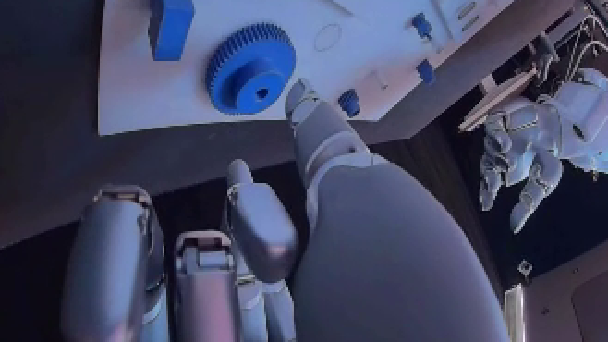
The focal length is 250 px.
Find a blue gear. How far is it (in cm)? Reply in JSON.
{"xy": [252, 71], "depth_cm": 13.1}
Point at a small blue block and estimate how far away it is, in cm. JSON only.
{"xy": [172, 15], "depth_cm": 6.9}
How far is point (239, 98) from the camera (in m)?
0.138
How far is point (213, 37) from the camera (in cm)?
11.6
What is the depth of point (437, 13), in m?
0.194
